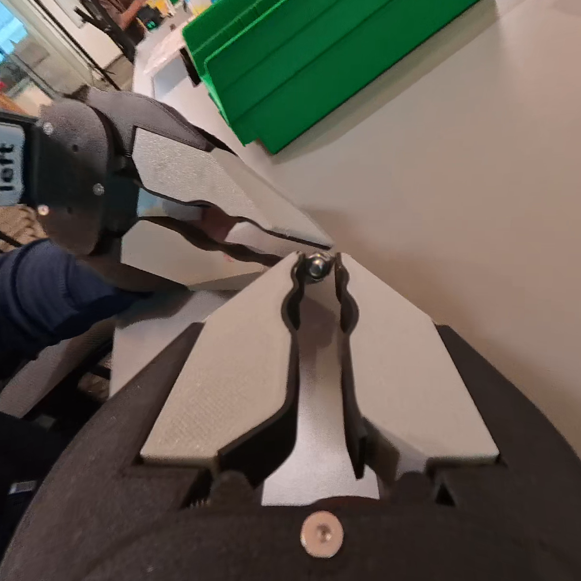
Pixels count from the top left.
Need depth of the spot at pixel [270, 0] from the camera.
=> 44.0 centimeters
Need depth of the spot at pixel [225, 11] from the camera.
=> 44.3 centimeters
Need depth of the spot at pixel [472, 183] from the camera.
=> 21.4 centimeters
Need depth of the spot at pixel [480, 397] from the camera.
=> 7.2 centimeters
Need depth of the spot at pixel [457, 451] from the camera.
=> 6.2 centimeters
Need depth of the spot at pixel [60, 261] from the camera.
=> 33.9 centimeters
